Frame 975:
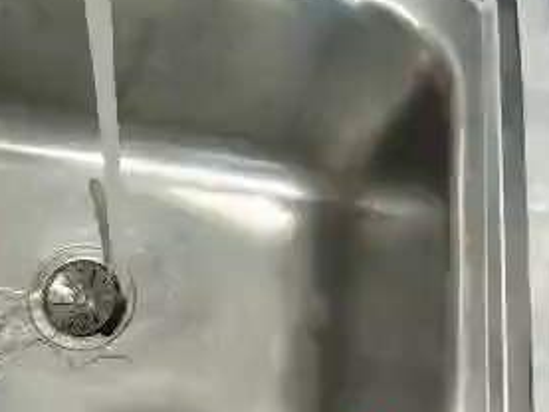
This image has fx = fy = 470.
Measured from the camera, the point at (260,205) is 0.544 m away.
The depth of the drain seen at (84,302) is 0.470 m.
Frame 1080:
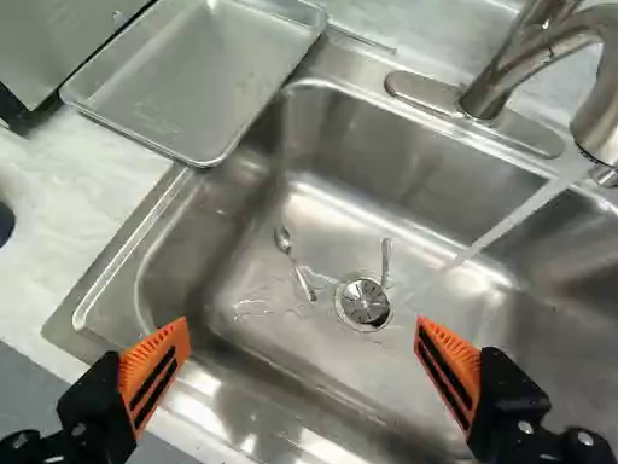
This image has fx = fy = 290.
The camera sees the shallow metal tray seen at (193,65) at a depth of 0.428 m.
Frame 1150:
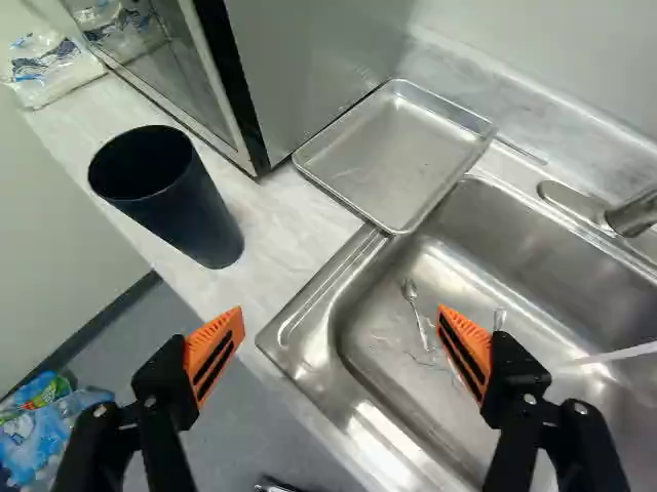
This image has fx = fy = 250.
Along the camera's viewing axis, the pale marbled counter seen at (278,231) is 0.374 m out.
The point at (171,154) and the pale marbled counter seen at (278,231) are 0.162 m apart.
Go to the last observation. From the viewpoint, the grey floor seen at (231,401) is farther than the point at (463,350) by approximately 0.846 m.
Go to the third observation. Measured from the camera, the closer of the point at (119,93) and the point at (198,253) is the point at (198,253).
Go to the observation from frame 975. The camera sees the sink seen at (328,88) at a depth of 0.467 m.
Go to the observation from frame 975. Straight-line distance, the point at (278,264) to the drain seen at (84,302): 0.214 m.
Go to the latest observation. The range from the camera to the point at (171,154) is 0.251 m.
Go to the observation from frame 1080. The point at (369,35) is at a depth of 0.480 m.
